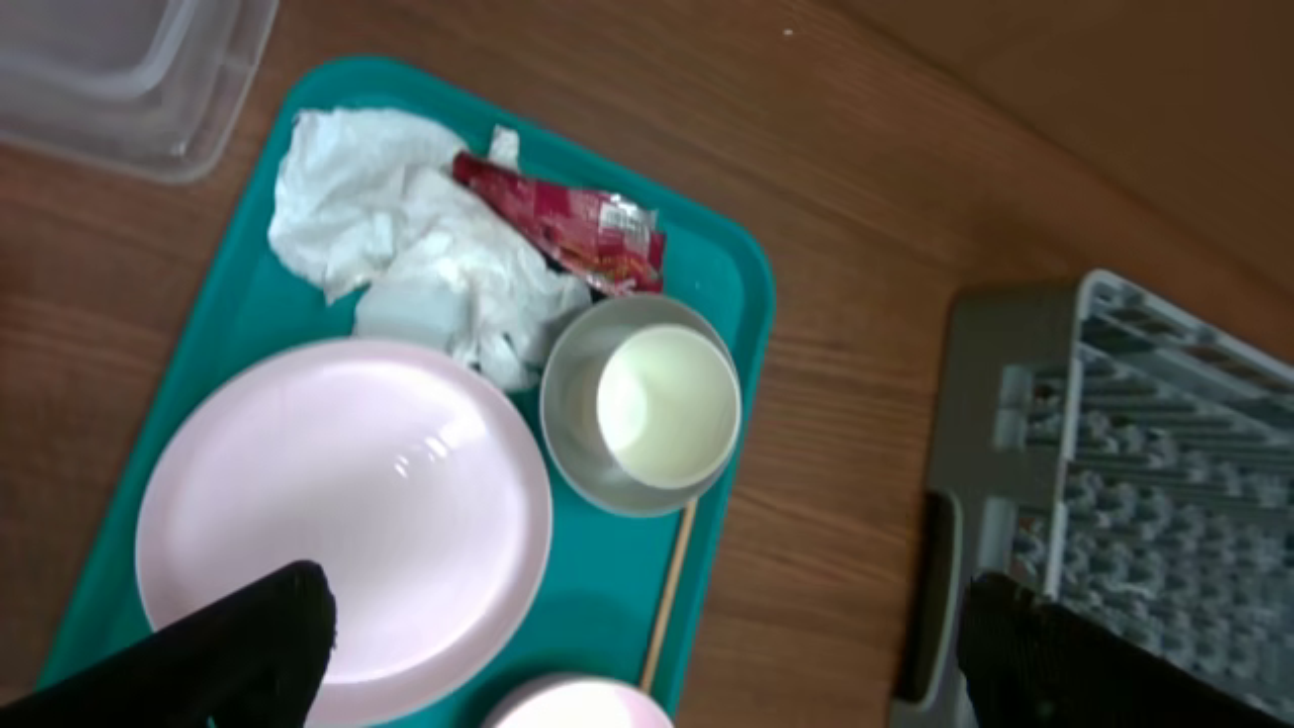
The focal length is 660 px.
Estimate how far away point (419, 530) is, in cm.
34.6
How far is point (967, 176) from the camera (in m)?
0.544
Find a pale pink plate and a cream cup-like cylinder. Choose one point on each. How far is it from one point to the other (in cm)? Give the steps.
Pale pink plate: at (352, 462), depth: about 33.4 cm
Cream cup-like cylinder: at (668, 383), depth: about 33.0 cm
Gap across the image: about 16.6 cm
Depth gap = 33.4 - 33.0 = 0.4 cm
Distance = sqrt(gap across the image^2 + depth gap^2) = sqrt(16.6^2 + 0.4^2) = 16.6 cm
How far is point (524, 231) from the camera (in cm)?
34.8
